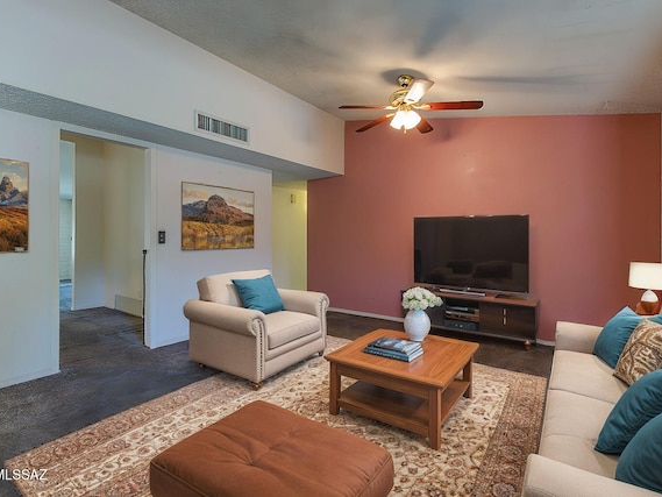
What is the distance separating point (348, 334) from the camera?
457 cm

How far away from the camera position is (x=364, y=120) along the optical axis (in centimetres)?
549

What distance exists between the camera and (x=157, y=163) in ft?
12.7

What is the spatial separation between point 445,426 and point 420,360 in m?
0.44

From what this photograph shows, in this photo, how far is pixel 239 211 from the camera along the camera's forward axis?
188 inches

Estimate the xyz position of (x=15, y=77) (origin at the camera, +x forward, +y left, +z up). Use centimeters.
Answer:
(233, 211, 115)

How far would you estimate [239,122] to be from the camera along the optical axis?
3.87 m

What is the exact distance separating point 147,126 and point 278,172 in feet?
8.05

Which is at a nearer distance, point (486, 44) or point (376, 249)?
point (486, 44)

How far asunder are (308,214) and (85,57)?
3.92m

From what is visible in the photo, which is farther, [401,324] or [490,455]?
[401,324]

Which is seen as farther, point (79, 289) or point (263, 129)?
point (79, 289)

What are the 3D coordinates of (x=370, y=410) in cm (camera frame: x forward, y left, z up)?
(231, -25, -104)

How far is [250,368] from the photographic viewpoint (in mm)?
2840

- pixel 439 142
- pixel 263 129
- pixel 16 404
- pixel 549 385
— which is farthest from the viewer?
pixel 439 142

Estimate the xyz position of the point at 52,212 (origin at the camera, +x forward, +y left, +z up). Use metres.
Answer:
(3.09, 2.47, 0.32)

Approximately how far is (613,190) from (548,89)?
1.44 meters

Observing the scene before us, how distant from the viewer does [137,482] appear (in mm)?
1765

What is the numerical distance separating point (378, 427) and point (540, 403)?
4.26ft

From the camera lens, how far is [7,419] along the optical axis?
2323mm

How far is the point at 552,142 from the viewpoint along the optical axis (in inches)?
169

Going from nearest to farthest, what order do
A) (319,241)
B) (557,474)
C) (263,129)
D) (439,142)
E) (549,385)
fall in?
(557,474)
(549,385)
(263,129)
(439,142)
(319,241)

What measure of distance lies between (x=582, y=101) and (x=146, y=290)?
4992 millimetres
